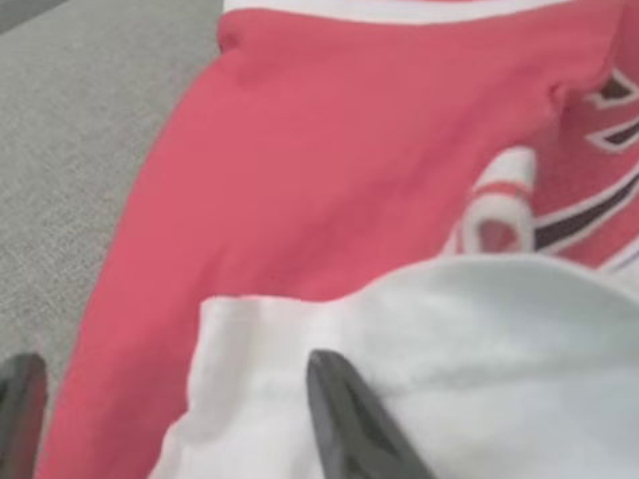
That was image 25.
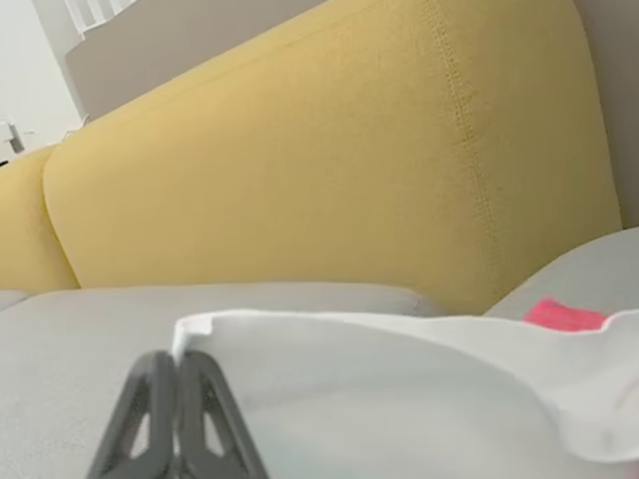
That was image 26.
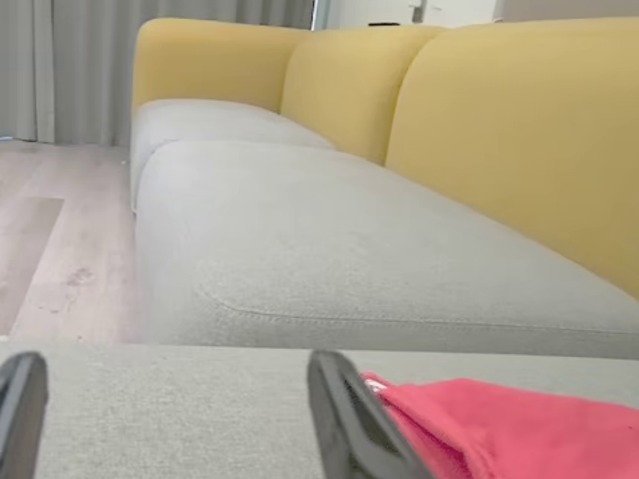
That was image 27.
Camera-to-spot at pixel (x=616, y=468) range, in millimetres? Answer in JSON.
{"estimate_mm": 300}
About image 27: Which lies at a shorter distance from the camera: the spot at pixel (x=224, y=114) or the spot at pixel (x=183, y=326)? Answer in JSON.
{"estimate": "spot at pixel (x=183, y=326)"}
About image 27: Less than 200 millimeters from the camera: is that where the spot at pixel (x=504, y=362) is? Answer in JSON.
{"estimate": false}
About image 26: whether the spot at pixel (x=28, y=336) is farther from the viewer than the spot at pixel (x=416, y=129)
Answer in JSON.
{"estimate": true}
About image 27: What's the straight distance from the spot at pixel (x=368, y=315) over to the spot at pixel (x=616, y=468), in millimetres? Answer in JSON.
{"estimate_mm": 381}
